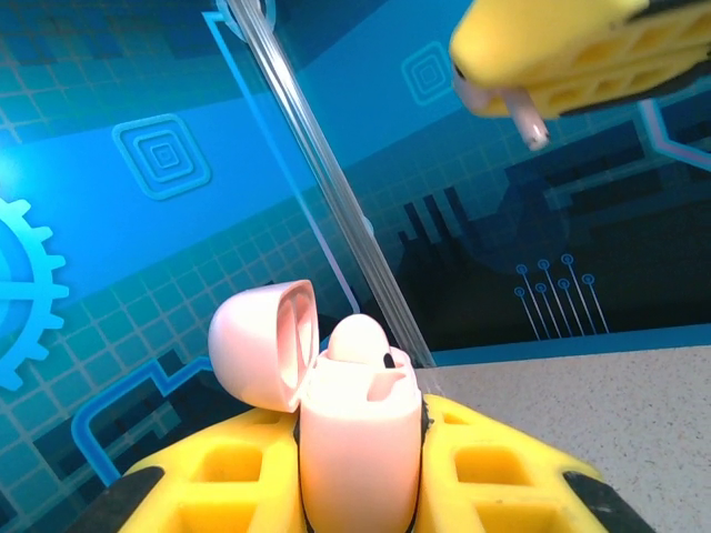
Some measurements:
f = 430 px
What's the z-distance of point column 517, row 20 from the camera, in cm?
10.0 cm.
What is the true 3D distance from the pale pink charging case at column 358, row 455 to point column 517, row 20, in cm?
10.0 cm.
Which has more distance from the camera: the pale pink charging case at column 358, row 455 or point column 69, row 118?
Point column 69, row 118.
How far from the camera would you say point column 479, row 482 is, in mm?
65 mm.
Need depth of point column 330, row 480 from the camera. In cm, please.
6.6 cm.
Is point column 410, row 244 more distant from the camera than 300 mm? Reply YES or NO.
YES.
